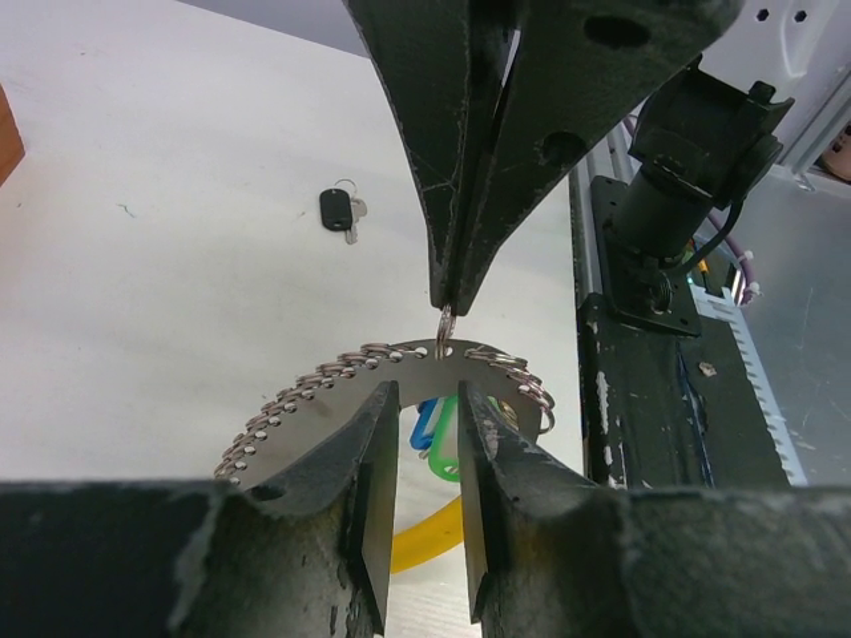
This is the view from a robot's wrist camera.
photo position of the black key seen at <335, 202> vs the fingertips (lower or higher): higher
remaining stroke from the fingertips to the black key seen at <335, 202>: 22.8 cm
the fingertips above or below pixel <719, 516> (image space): above
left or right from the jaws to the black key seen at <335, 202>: left
